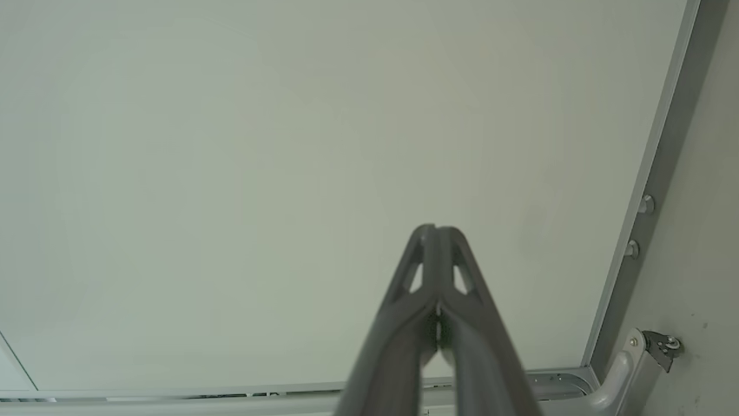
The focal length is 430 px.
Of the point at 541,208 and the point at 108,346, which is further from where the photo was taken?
the point at 108,346

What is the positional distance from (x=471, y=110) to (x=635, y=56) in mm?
251

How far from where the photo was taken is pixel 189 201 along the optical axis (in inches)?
27.94

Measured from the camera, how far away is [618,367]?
72.1 cm

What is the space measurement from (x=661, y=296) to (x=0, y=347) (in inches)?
48.46

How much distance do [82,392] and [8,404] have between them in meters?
0.126

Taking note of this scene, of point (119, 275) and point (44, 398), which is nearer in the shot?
point (119, 275)

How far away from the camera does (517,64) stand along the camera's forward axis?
0.594 meters

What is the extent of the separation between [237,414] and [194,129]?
1.815 feet

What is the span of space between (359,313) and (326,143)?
341 mm

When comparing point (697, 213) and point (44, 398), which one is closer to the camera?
point (697, 213)

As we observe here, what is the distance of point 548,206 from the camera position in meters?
0.705

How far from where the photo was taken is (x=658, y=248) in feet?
2.398

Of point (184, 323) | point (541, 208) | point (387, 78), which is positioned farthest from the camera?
point (184, 323)

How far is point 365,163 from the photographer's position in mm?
676

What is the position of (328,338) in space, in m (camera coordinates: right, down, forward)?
(-0.078, 0.255, 0.854)

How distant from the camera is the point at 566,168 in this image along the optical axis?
0.669 meters

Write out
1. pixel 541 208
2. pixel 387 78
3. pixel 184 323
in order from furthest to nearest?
1. pixel 184 323
2. pixel 541 208
3. pixel 387 78

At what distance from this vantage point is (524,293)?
0.799 metres

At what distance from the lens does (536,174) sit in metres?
0.676

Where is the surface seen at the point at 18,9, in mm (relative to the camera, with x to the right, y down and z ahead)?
(-447, -253, 579)

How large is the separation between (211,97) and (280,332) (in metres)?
0.451

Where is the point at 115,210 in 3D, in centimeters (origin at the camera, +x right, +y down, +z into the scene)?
(-39.8, 0.4, 71.9)
